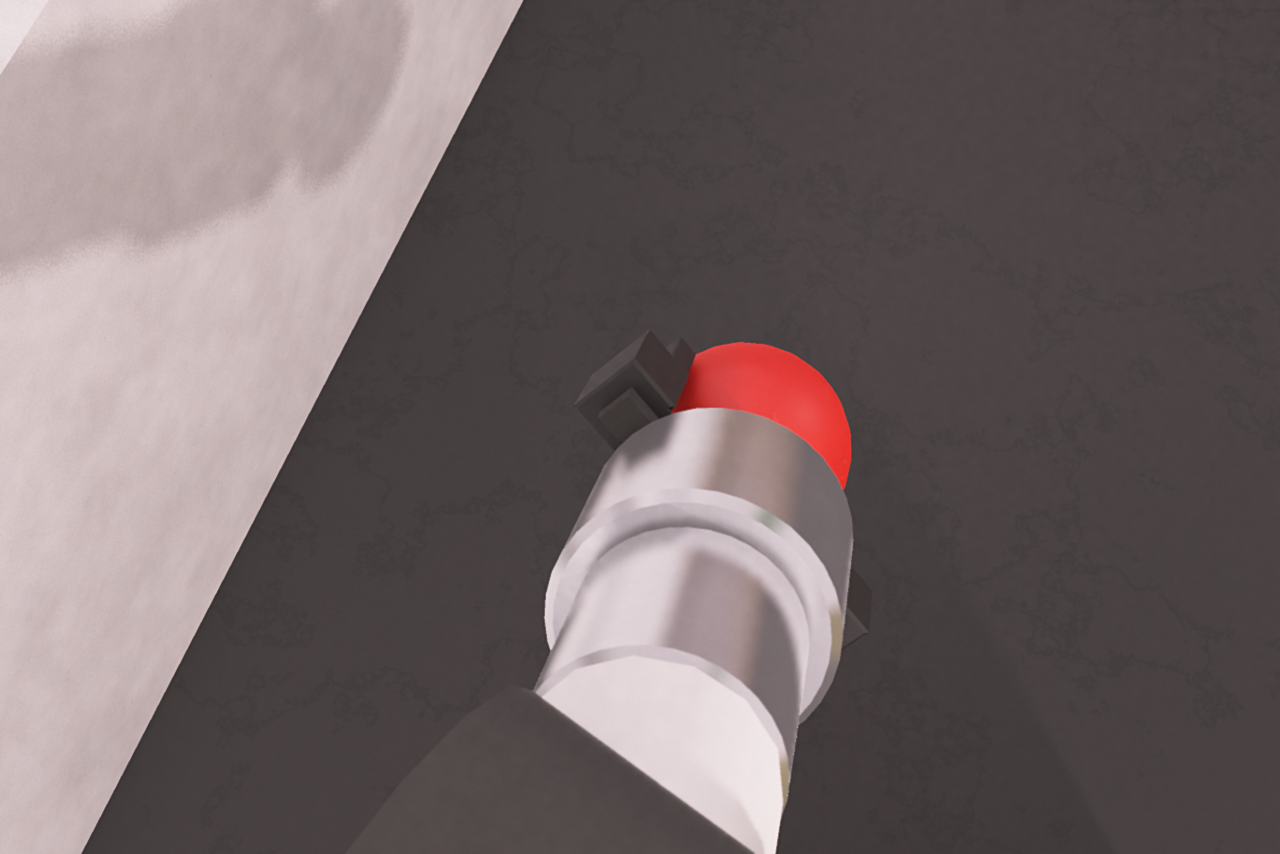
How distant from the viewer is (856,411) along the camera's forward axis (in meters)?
0.88

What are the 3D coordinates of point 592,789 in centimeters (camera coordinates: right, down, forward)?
(-0.8, 5.9, 27.8)

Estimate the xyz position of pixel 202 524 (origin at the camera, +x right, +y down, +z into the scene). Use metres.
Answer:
(-0.205, 0.046, 0.798)

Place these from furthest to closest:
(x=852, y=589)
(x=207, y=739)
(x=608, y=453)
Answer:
(x=608, y=453) > (x=207, y=739) > (x=852, y=589)

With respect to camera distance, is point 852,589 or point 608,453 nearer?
point 852,589

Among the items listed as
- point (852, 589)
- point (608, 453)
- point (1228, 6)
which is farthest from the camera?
point (1228, 6)

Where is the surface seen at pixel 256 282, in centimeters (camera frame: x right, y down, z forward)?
(-17.1, -6.5, 76.0)

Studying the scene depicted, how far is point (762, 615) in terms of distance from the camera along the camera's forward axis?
377 millimetres

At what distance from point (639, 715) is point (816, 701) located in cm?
10.5

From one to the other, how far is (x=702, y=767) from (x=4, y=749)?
0.46 m

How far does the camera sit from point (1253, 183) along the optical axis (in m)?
0.93

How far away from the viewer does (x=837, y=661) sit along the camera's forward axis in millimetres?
414

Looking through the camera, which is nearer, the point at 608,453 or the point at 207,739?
the point at 207,739

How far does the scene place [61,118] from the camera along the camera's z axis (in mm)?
563

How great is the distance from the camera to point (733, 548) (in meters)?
0.40

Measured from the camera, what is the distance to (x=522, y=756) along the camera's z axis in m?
0.28

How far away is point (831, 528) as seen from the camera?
43.0cm

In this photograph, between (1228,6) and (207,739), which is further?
(1228,6)

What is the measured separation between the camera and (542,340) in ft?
2.94

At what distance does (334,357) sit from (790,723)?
0.57 meters

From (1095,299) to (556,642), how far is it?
594 mm

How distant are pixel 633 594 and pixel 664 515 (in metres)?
0.04

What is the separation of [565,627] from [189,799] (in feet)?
1.59
